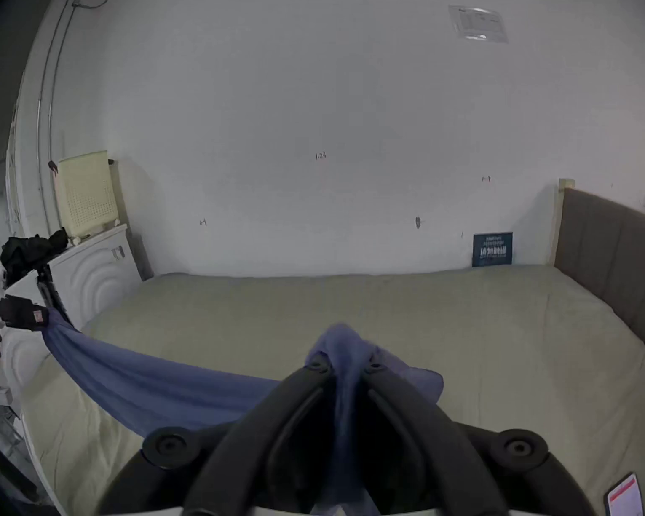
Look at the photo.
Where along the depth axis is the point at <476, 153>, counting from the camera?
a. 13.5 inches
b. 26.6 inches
b
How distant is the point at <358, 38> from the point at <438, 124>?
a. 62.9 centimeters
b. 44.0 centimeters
b
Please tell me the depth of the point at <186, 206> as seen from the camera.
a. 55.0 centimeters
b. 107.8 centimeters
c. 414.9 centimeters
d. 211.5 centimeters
b
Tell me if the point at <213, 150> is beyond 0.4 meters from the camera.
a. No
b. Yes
b
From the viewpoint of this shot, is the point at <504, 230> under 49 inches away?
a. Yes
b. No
a
